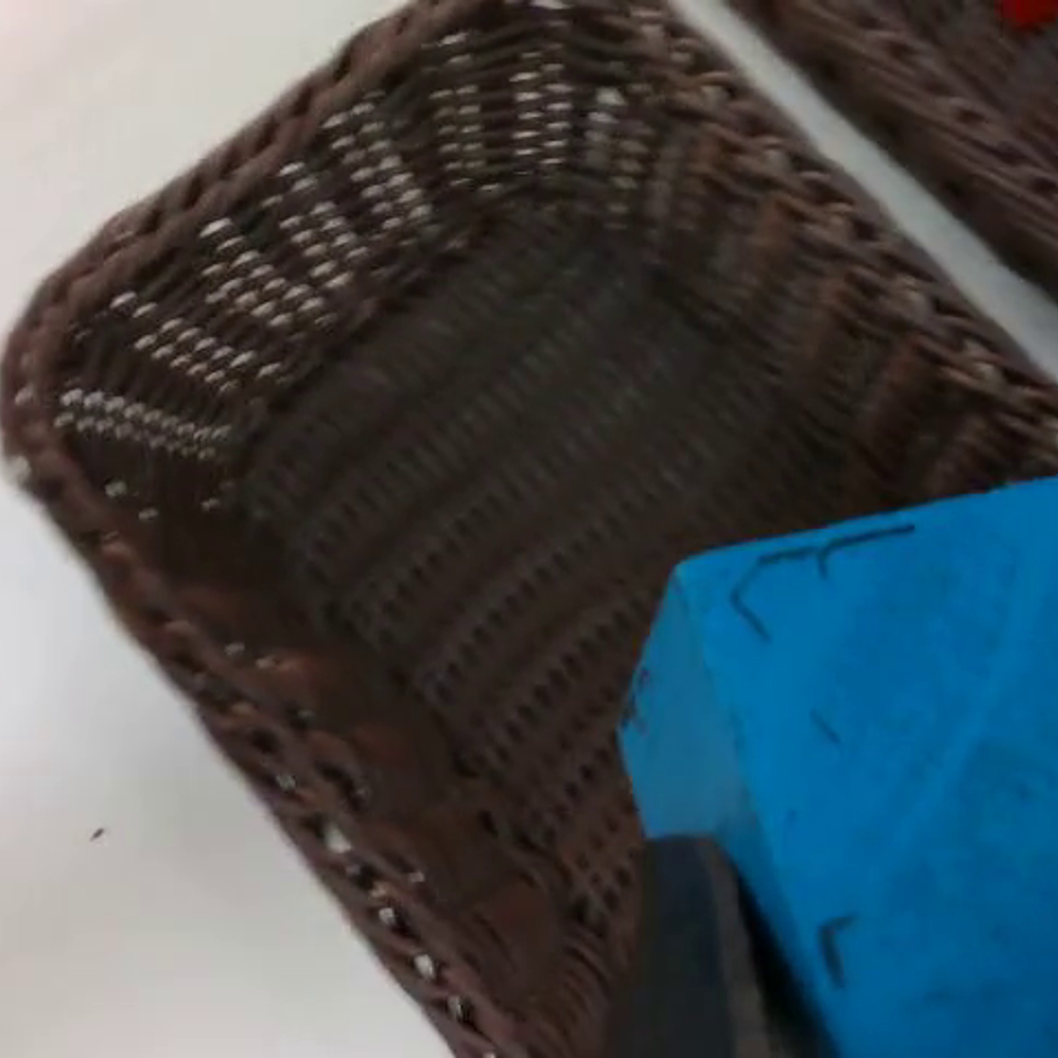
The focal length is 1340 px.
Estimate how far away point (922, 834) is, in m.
0.102
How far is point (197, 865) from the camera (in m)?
0.344
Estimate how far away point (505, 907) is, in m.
0.306
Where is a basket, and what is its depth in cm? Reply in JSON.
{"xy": [519, 320], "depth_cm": 35.9}
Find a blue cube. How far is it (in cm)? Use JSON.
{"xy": [946, 717], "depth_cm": 10.6}
